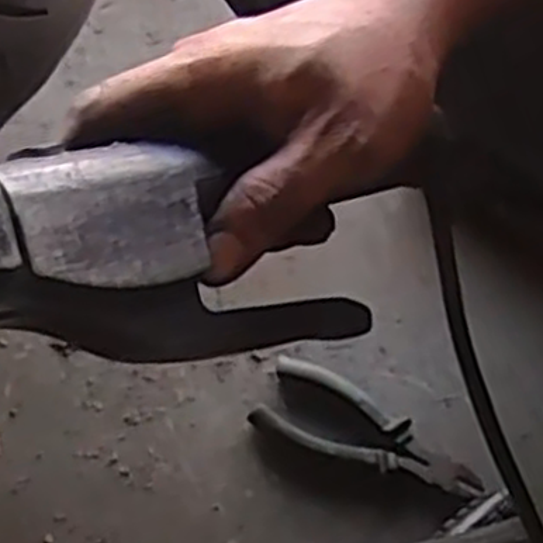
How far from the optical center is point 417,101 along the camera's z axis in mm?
319

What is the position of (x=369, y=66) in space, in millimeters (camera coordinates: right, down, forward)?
(31, -66, 311)

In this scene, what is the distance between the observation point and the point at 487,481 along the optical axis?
65.9 centimetres

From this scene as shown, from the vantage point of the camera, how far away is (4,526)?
0.669 metres

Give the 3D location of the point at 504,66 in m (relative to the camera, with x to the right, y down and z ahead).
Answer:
(0.105, -0.092, 0.440)

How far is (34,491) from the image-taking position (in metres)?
0.678

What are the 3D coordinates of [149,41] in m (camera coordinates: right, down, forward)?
(-0.107, -0.203, 0.853)

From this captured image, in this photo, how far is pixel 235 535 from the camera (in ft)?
2.178

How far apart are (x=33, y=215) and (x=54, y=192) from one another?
0.011 m

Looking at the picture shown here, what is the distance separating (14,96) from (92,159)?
0.256 metres

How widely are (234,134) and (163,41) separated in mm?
576

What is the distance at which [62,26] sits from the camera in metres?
0.518

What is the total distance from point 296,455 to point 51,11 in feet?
1.072

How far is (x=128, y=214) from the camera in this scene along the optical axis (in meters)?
0.285

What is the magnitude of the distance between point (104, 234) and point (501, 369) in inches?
18.49

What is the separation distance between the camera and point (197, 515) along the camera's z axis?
0.670 m

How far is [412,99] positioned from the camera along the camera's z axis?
0.318 meters
